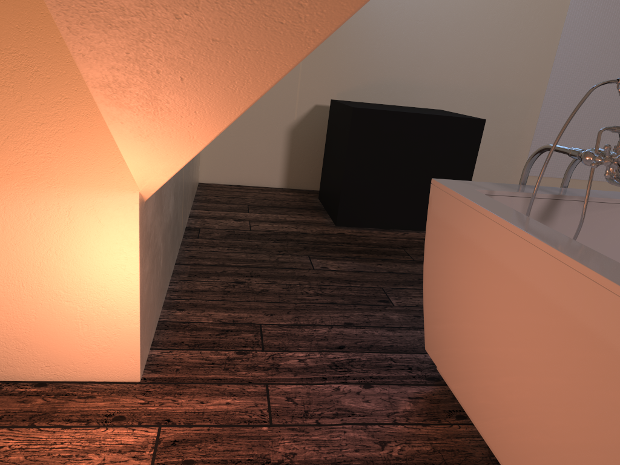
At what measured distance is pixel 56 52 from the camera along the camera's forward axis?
1277mm

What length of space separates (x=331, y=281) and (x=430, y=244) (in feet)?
2.97

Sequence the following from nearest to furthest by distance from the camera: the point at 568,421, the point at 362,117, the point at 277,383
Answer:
the point at 568,421, the point at 277,383, the point at 362,117

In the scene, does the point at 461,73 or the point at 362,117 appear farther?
the point at 461,73

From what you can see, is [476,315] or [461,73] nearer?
[476,315]

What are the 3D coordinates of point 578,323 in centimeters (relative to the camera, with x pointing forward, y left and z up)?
(101, -51, -13)

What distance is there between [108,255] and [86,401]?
1.43 ft

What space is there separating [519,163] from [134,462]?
4315 mm

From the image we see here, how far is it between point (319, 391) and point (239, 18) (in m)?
1.28

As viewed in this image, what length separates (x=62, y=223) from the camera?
4.68ft

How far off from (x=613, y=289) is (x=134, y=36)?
86 centimetres

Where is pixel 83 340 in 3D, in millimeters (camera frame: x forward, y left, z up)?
(1573, 665, -254)

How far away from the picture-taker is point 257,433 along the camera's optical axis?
1.49 m

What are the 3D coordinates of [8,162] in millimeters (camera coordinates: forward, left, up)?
(1349, 757, 230)

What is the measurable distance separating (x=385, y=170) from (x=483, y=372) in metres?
2.23

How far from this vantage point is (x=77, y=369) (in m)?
1.61

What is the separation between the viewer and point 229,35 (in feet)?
2.31

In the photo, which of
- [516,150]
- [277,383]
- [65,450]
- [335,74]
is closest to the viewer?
[65,450]

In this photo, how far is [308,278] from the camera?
261cm

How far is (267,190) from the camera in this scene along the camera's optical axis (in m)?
4.41

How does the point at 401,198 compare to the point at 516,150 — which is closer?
the point at 401,198

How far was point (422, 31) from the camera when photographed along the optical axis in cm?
426

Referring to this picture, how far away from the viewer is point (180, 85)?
0.84m
